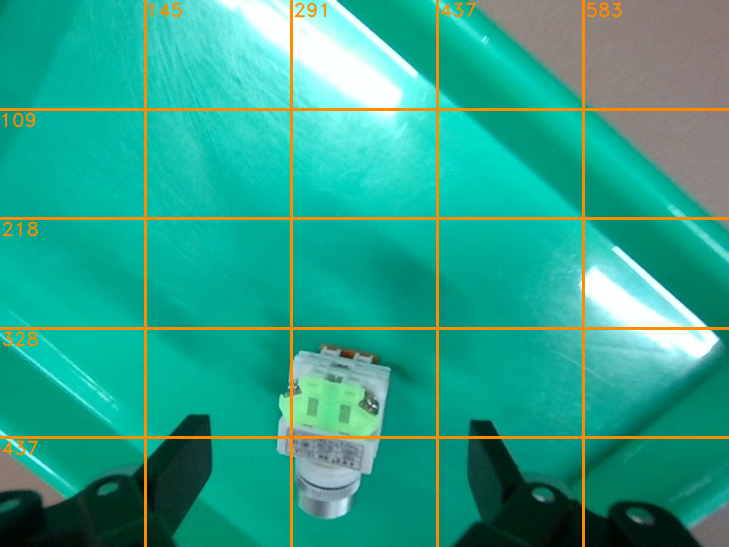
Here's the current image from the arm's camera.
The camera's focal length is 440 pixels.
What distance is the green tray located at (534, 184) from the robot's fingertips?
11.9cm
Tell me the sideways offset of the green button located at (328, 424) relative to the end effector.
0.4cm to the left
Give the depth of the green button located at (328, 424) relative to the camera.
16.1cm
